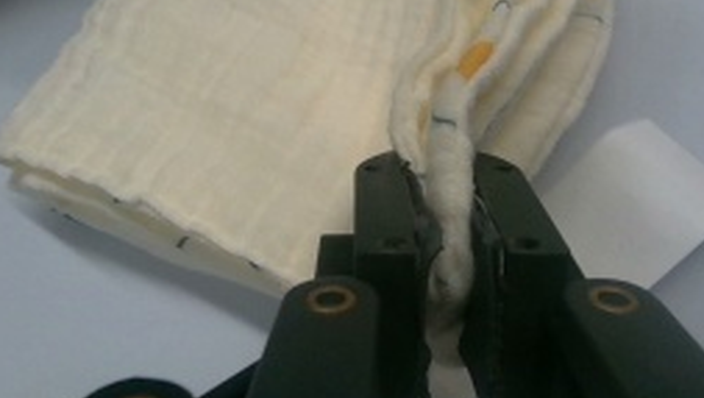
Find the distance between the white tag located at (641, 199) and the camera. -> It's 128 mm away.
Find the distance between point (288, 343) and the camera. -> It's 64 mm away.
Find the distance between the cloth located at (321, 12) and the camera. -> It's 154 mm away.
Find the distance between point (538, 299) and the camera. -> It's 73 mm away.
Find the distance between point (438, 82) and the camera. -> It's 104 mm away.
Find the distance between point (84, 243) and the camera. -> It's 170 mm away.
